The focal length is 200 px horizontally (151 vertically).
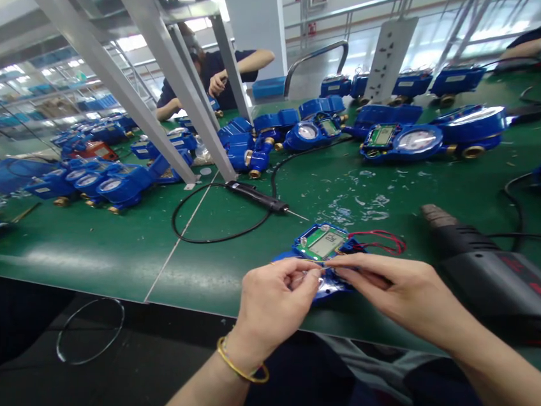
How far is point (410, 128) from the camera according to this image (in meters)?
0.483

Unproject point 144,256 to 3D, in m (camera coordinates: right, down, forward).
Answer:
(-0.281, 0.160, 0.414)

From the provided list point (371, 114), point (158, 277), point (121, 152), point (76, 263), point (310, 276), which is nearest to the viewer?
point (310, 276)

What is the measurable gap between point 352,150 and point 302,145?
0.491 ft

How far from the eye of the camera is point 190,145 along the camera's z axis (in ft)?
2.223

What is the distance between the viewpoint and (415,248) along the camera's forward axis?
365 millimetres

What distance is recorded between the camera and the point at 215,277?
0.362 meters

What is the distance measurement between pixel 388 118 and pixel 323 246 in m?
0.537

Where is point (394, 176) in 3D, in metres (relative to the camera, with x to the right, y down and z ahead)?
(0.287, -0.081, 0.513)

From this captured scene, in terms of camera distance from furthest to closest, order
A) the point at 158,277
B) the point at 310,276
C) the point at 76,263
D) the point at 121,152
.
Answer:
1. the point at 121,152
2. the point at 76,263
3. the point at 158,277
4. the point at 310,276

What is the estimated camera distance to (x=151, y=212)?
0.533m

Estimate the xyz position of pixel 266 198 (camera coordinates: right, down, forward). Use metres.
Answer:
(-0.010, -0.014, 0.462)

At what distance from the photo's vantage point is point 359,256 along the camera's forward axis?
0.206 m

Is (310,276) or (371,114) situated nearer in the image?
(310,276)

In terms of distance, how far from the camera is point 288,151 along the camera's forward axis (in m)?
0.657

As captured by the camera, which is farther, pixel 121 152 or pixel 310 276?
pixel 121 152

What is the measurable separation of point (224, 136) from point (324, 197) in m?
0.402

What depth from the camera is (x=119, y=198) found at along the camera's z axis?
51.2 cm

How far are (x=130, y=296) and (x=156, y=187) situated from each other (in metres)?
0.425

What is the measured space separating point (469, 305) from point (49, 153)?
59.92 inches

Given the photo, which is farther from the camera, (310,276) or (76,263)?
(76,263)

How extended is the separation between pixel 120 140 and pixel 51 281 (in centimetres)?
89.5

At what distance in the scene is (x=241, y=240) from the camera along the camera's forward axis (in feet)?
1.379
